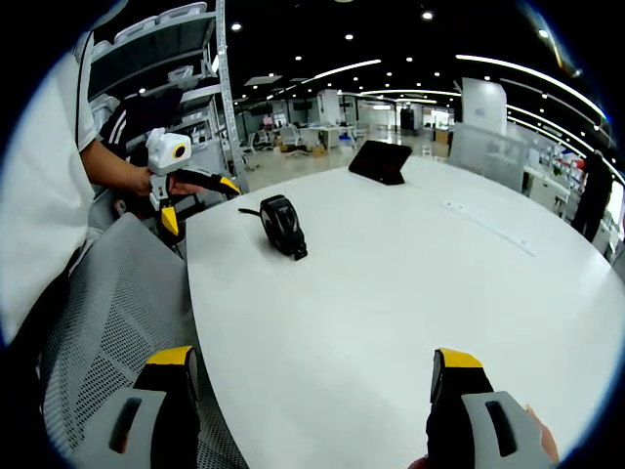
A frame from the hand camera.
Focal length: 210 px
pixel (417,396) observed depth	5.4 in
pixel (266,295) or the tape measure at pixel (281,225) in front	pixel (266,295)
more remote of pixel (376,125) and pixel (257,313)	pixel (376,125)
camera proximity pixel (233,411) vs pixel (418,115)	pixel (233,411)
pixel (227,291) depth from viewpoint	10.8 in
